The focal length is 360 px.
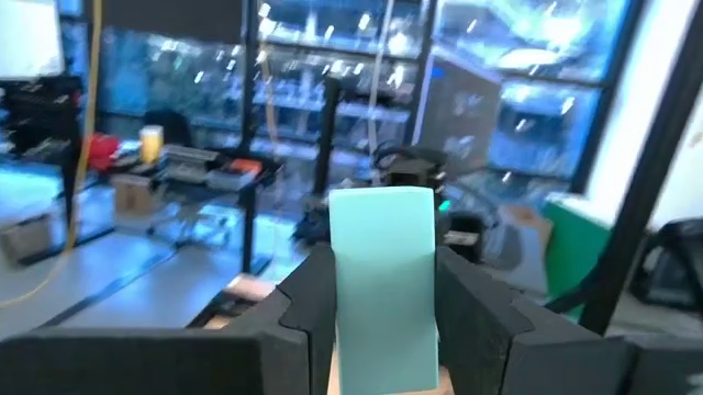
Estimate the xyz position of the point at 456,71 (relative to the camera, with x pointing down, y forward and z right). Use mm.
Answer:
(-351, 962, 276)

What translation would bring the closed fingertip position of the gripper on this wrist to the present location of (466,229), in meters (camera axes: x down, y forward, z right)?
(0.015, 0.312, 0.122)

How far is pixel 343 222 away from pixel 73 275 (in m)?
2.954

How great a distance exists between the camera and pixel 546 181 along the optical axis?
328.7cm

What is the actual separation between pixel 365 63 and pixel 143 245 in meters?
2.467

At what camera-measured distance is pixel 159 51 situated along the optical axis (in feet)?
11.421

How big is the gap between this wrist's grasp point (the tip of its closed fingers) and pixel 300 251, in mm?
2995

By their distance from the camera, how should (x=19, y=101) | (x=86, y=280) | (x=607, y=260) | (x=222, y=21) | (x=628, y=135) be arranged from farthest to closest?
(x=222, y=21)
(x=628, y=135)
(x=86, y=280)
(x=19, y=101)
(x=607, y=260)

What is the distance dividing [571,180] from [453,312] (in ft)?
12.303

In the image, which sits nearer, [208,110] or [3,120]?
[3,120]

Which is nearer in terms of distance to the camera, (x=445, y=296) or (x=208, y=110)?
(x=445, y=296)

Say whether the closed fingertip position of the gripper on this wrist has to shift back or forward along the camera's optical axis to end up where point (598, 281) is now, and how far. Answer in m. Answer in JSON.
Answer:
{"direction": "forward", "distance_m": 0.498}

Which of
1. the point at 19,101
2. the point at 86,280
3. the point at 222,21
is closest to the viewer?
the point at 19,101

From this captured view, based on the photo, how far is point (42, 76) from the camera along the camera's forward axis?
1784 mm

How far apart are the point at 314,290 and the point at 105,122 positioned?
14.821 ft

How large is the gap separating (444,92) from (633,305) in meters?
2.836

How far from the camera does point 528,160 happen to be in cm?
327.1

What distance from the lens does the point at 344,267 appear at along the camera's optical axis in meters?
0.102

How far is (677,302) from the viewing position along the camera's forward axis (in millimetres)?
2768

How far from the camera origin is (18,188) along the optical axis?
2.994 metres

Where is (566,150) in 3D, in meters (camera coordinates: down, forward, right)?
(-0.456, 3.209, 1.924)

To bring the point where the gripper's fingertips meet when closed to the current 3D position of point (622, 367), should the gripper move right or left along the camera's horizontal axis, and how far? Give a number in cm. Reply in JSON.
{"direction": "right", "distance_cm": 1.9}

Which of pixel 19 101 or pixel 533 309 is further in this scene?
pixel 19 101

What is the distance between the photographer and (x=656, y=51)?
8.512ft

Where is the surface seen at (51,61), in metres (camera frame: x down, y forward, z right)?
(-1.260, 3.183, -2.752)

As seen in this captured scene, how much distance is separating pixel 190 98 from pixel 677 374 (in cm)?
403.4

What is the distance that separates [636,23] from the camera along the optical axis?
2.833m
